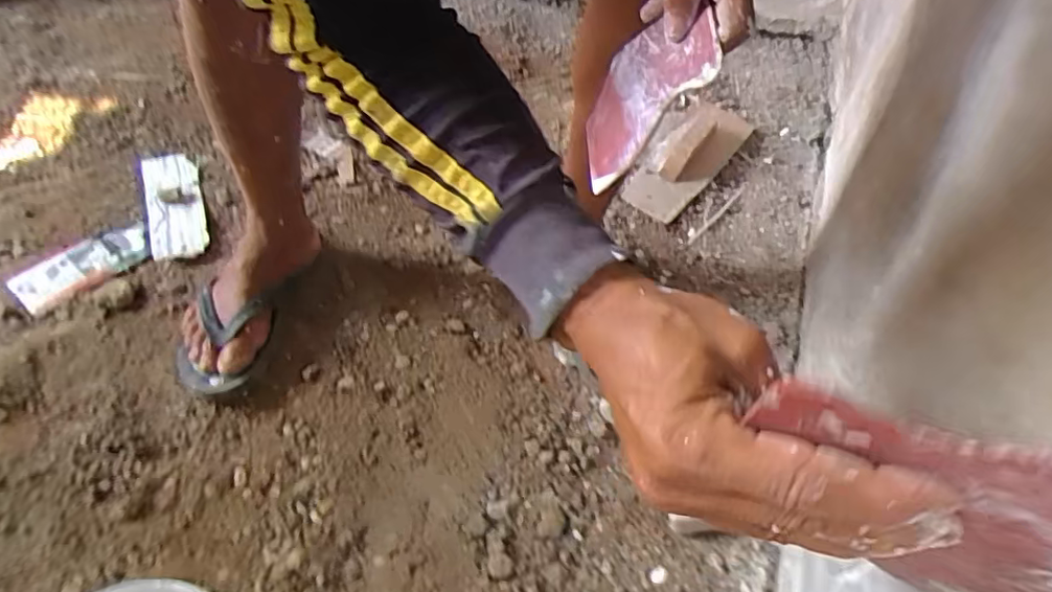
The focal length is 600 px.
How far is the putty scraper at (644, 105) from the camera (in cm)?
49.0
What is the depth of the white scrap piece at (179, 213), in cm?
92.1
